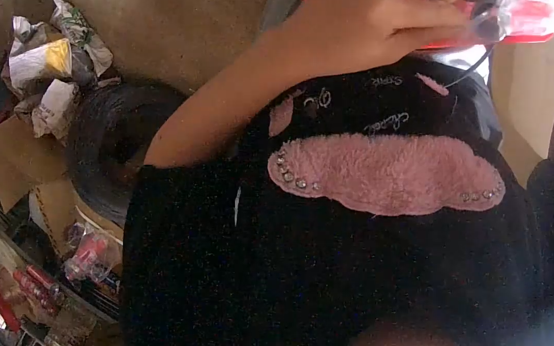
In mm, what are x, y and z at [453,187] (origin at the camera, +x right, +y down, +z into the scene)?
(116, 12, 190)

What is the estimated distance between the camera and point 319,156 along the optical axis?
0.718 ft

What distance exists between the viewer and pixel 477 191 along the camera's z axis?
0.603ft

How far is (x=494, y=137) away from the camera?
333 millimetres

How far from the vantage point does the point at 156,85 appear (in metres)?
1.093

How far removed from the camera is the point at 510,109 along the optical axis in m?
0.691

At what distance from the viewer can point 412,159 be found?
0.673ft

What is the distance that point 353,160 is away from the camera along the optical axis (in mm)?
214

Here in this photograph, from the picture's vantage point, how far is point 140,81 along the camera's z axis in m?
1.090

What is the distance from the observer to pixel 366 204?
0.198 meters
